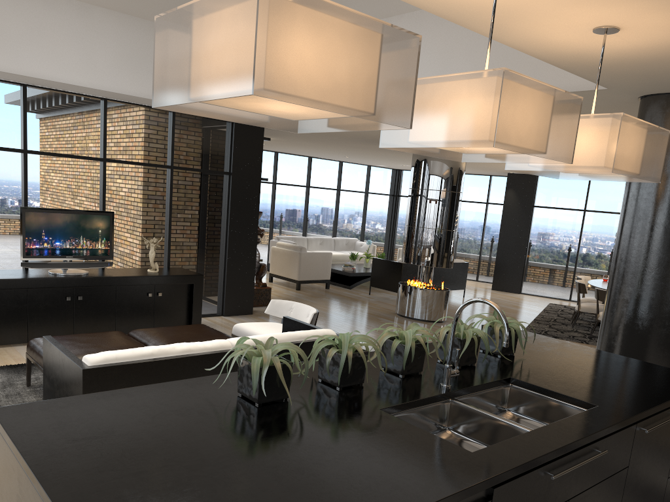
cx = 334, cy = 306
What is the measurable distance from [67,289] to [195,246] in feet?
6.70

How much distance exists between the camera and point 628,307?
4253 mm

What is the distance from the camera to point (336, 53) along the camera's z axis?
1.44 m

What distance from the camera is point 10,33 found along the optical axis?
5531mm

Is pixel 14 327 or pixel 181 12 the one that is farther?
pixel 14 327

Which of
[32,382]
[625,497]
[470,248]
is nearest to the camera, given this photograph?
[625,497]

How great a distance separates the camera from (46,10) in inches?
224

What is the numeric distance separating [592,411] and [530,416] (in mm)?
362

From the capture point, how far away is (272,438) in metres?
1.82

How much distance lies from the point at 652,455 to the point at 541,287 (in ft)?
37.1

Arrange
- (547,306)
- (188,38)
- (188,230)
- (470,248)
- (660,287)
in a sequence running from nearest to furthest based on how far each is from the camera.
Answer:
(188,38) < (660,287) < (188,230) < (547,306) < (470,248)

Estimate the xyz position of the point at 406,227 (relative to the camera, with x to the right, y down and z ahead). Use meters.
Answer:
(1.16, -1.27, 9.34)

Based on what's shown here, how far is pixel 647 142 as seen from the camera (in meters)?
2.69

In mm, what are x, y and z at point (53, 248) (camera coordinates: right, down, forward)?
(-3078, -630, 6312)

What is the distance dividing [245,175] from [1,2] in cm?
344

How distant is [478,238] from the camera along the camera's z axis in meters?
15.0

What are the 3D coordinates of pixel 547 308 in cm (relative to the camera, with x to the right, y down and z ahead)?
(425, 5, 1157)

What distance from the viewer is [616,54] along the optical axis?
10.4ft

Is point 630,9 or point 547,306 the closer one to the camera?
point 630,9

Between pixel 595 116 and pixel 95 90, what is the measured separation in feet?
17.9

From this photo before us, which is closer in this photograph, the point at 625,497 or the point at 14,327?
the point at 625,497

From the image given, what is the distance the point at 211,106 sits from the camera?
5.98 feet

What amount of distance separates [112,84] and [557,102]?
546 cm
